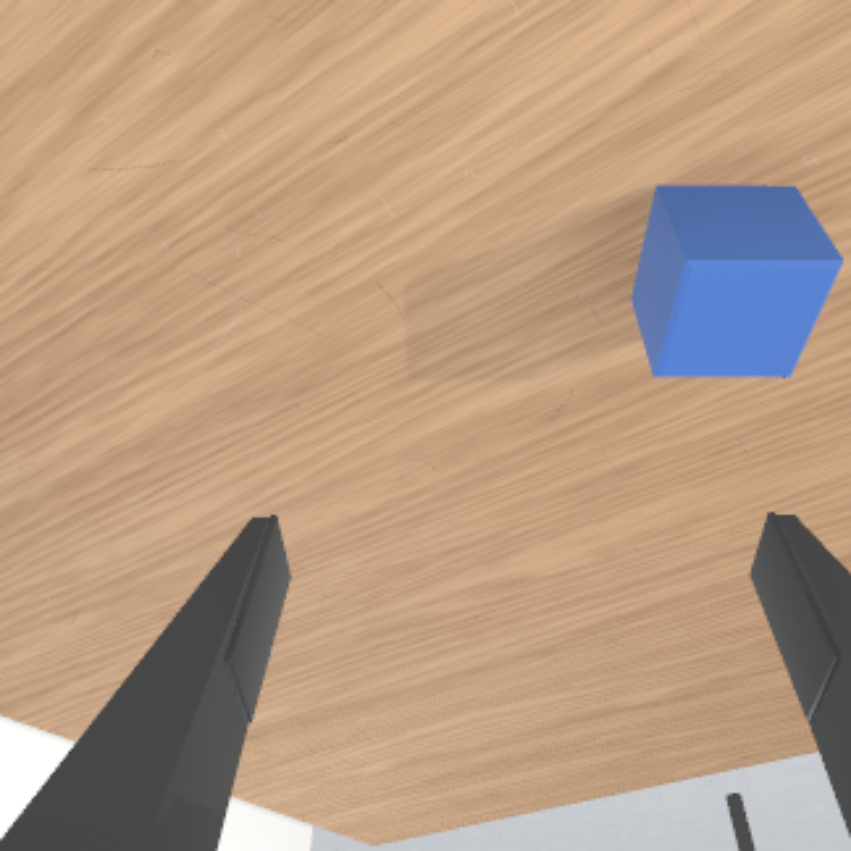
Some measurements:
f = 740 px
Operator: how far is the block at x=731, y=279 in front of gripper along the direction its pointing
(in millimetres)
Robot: 74
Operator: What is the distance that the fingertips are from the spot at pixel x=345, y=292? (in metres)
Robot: 0.120
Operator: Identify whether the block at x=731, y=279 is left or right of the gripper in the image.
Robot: right
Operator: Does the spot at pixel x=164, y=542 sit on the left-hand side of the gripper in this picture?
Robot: yes
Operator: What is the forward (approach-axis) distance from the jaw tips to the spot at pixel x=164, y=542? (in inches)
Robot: 5.1
